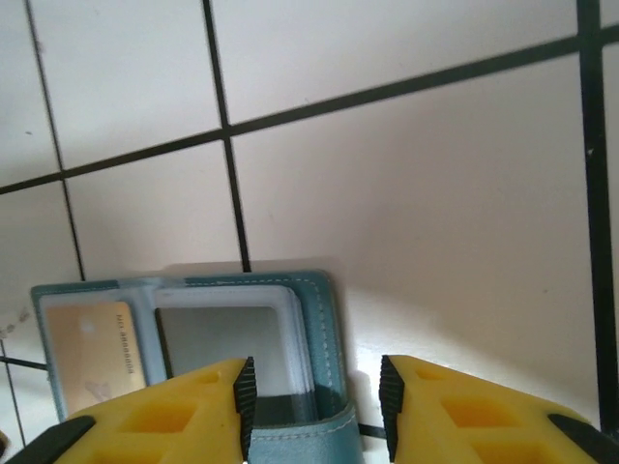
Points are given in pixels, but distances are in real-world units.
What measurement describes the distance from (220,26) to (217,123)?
3.0 centimetres

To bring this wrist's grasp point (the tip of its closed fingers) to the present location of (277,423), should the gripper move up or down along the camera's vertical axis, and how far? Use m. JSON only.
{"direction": "down", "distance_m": 0.028}

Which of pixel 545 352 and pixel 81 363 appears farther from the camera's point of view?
pixel 81 363

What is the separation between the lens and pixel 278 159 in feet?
0.394

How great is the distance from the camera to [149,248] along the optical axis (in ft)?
0.511

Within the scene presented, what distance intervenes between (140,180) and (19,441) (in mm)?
217

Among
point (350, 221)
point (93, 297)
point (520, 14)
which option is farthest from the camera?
point (93, 297)

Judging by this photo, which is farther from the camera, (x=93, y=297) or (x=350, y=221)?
(x=93, y=297)

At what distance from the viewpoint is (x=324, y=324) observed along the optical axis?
11.6 cm

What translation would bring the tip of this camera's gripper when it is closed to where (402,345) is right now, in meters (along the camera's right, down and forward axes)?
(0.025, -0.003, 0.017)

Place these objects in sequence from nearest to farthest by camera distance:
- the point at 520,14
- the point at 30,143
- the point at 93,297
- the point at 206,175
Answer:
the point at 520,14 < the point at 206,175 < the point at 93,297 < the point at 30,143

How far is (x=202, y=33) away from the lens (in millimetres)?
126

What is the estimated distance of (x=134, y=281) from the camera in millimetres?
154

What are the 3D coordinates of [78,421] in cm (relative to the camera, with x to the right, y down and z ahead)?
(-3.8, 3.1, 6.3)

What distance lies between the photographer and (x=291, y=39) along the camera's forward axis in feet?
0.365

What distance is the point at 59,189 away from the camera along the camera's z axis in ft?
0.589

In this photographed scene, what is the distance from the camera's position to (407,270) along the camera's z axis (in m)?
0.106

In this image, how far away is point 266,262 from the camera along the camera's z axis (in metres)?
0.129

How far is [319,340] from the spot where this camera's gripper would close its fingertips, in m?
0.024

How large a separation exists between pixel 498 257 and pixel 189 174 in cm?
10.5

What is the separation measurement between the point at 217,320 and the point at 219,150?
58 mm

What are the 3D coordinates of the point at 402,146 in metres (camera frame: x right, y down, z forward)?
(0.025, -0.024, 0.101)

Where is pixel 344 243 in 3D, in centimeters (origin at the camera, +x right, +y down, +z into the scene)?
(1.1, 0.2, 11.4)

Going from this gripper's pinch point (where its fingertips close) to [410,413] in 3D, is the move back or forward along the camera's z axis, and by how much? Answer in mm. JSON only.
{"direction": "back", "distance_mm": 25}

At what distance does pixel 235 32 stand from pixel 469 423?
4.86 inches

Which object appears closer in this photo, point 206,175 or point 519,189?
point 519,189

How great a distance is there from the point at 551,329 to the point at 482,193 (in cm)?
3.7
